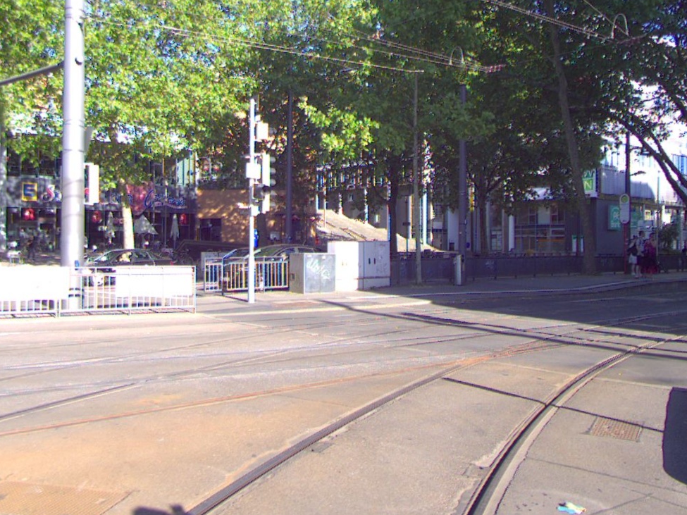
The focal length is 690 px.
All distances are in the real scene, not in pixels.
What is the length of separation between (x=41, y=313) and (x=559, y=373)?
942 cm

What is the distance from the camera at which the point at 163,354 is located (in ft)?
28.5

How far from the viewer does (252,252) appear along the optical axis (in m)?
19.2

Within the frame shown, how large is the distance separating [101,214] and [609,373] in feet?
195

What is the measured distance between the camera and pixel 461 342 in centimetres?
1002

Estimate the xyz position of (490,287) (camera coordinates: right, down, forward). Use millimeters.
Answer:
(4146, 803, 20178)

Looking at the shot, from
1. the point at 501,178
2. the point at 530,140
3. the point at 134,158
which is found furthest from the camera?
the point at 501,178

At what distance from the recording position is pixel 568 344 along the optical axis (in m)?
10.1

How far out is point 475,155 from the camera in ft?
187

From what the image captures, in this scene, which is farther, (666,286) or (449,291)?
(666,286)

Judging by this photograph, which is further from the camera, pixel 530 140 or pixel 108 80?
pixel 530 140

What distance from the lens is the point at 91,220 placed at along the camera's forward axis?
61630 millimetres

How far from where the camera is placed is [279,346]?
943cm

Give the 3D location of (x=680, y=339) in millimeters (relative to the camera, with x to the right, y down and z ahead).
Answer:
(4996, 1161, 10820)

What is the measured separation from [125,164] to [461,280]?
62.1ft

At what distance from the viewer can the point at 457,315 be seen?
13743 millimetres

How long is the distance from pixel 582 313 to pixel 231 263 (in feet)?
29.5

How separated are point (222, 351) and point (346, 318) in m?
4.20

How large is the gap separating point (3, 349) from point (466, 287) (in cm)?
1326

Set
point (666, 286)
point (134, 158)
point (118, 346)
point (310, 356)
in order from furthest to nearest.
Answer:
point (134, 158)
point (666, 286)
point (118, 346)
point (310, 356)

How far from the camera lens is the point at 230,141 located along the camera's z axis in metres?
37.1

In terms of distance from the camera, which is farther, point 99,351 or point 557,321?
point 557,321

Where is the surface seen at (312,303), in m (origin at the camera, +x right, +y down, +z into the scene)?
(-0.72, 1.00, 15.69)
